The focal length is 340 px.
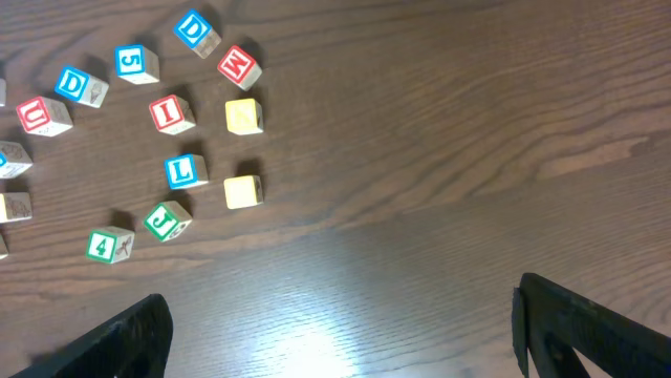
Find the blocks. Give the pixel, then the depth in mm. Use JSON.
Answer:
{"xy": [243, 192], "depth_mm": 346}

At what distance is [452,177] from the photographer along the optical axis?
369mm

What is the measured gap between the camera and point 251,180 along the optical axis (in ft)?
1.13

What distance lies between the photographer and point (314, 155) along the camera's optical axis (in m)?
0.37

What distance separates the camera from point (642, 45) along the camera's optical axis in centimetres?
36.0

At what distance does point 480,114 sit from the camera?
36.7cm

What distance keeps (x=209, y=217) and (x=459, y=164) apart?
0.28 metres

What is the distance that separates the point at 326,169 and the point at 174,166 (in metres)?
0.16

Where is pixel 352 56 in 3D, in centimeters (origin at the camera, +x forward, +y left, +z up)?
(37.1, -2.2, 14.3)

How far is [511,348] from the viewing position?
369 mm

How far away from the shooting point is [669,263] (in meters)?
0.36

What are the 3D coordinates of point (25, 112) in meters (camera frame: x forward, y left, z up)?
(0.355, 0.323, 0.079)

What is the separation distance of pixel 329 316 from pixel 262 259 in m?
0.10

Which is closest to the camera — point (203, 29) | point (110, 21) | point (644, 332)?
point (644, 332)

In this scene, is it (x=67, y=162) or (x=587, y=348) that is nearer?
(x=587, y=348)

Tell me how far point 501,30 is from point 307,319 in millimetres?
380

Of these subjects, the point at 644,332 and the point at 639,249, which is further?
the point at 639,249

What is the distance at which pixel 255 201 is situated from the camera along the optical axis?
0.35 metres
